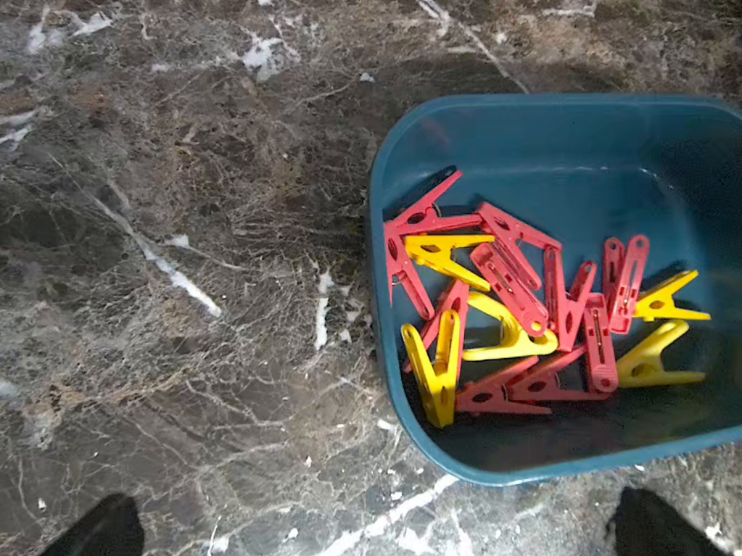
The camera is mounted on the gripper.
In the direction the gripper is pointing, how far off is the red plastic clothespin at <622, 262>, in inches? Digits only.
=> 7.7
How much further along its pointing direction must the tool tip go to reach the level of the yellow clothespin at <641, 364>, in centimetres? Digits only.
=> 16.4
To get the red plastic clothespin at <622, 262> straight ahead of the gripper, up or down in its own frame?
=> down
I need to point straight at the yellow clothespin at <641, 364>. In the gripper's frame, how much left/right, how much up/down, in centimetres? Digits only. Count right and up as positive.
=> 16.1, -10.7
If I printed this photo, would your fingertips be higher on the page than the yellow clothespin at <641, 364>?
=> No.
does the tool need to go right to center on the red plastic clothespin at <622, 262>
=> Yes.
